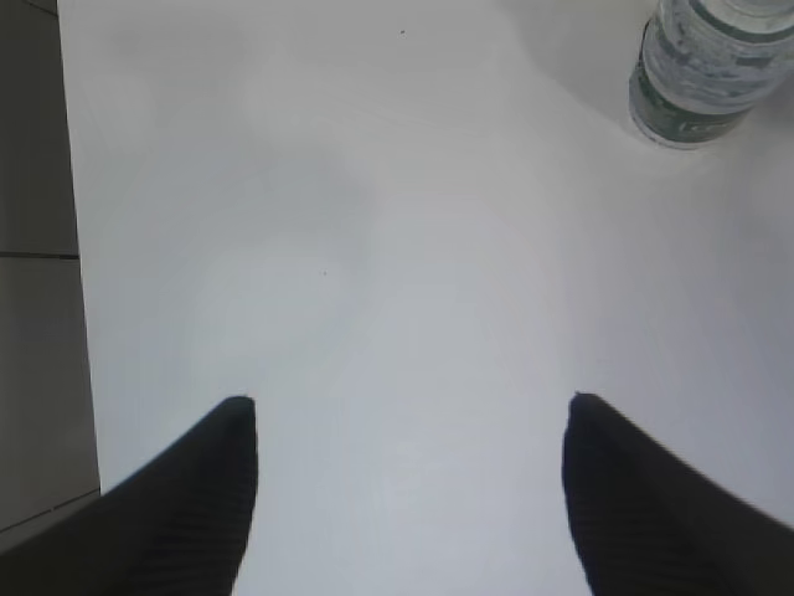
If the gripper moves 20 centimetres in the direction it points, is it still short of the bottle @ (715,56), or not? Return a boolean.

false

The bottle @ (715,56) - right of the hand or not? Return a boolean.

true

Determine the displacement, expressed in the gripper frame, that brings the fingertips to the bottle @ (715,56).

11.2 centimetres to the right / 6.8 centimetres up / 13.7 centimetres forward

